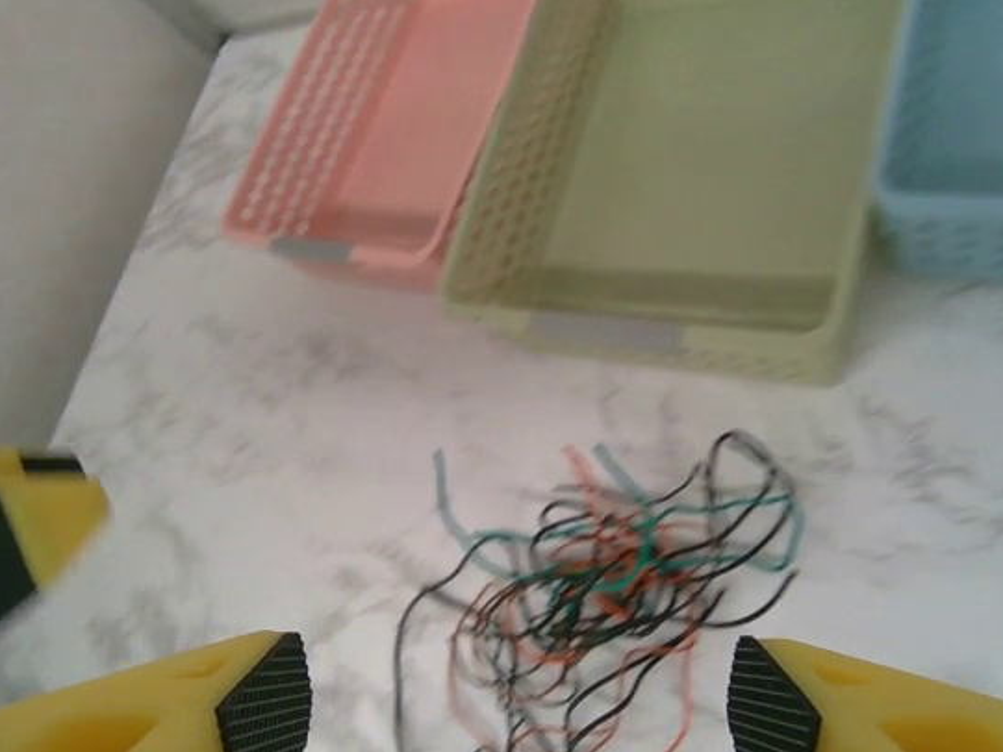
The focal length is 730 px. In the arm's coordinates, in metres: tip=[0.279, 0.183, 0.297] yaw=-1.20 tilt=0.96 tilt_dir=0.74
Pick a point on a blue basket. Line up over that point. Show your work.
Blue basket: pixel (990, 156)
Going straight down, the gripper lands at: (818, 700)
Error right in the picture ≈ 0.123 m
Error up in the picture ≈ 0.250 m
Picture right, in the arm's axes = (cos(yaw), sin(yaw)) = (cos(-1.20), sin(-1.20)) = (0.362, -0.932)
Picture up, in the arm's axes = (-sin(yaw), cos(yaw)) = (0.932, 0.362)
Move = error right * picture right + error up * picture up = 0.123 * (0.362, -0.932) + 0.250 * (0.932, 0.362) = (0.278, -0.024) m
Goal = tip + move = (0.279, 0.183) + (0.278, -0.024) = (0.557, 0.159) m
Distance to move = sqrt(0.278^2 + (-0.024)^2) = 0.279 m
Lined up already (within 0.02 m)? 0.279 >= 0.02, so no
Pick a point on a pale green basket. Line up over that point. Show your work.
Pale green basket: pixel (670, 202)
Going straight down, the gripper lands at: (818, 700)
Error right in the picture ≈ -0.040 m
Error up in the picture ≈ 0.280 m
Picture right, in the arm's axes = (cos(yaw), sin(yaw)) = (cos(-1.20), sin(-1.20)) = (0.362, -0.932)
Picture up, in the arm's axes = (-sin(yaw), cos(yaw)) = (0.932, 0.362)
Move = error right * picture right + error up * picture up = -0.040 * (0.362, -0.932) + 0.280 * (0.932, 0.362) = (0.246, 0.139) m
Goal = tip + move = (0.279, 0.183) + (0.246, 0.139) = (0.525, 0.322) m
Distance to move = sqrt(0.246^2 + 0.139^2) = 0.283 m
Lined up already (within 0.02 m)? 0.283 >= 0.02, so no
